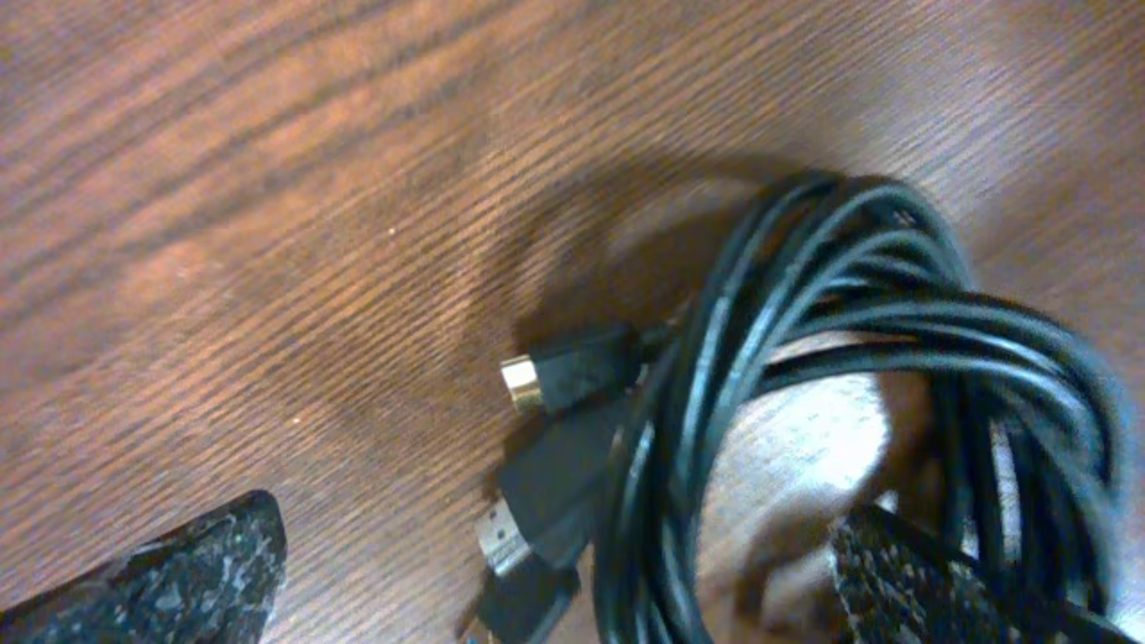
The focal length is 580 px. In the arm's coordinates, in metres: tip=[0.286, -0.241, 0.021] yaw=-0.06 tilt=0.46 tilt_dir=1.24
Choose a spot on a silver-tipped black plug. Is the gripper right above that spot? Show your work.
Silver-tipped black plug: at (534, 501)
Going straight down, the gripper lands at: (557, 497)
Error right in the image ≈ -0.004 m
Error up in the image ≈ -0.002 m
Image right, in the arm's axes = (cos(yaw), sin(yaw)) = (cos(-0.06), sin(-0.06)) = (0.998, -0.060)
Image up, in the arm's axes = (-sin(yaw), cos(yaw)) = (0.060, 0.998)
Move = error right × image right + error up × image up = -0.004 × (0.998, -0.060) + (-0.002) × (0.060, 0.998) = (-0.004, -0.002) m
New position = tip + move = (0.286, -0.241) + (-0.004, -0.002) = (0.282, -0.243) m
Distance to move = √((-0.004)² + (-0.002)²) = 0.004 m
Lined up (within 0.02 m)? 0.004 < 0.02, so yes
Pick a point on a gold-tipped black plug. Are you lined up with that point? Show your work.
Gold-tipped black plug: at (562, 374)
Going straight down, the gripper lands at: (557, 497)
Error right in the image ≈ 0.002 m
Error up in the image ≈ 0.023 m
Image right, in the arm's axes = (cos(yaw), sin(yaw)) = (cos(-0.06), sin(-0.06)) = (0.998, -0.060)
Image up, in the arm's axes = (-sin(yaw), cos(yaw)) = (0.060, 0.998)
Move = error right × image right + error up × image up = 0.002 × (0.998, -0.060) + 0.023 × (0.060, 0.998) = (0.003, 0.023) m
New position = tip + move = (0.286, -0.241) + (0.003, 0.023) = (0.289, -0.218) m
Distance to move = √(0.003² + 0.023²) = 0.023 m
Lined up (within 0.02 m)? 0.023 ≥ 0.02, so no
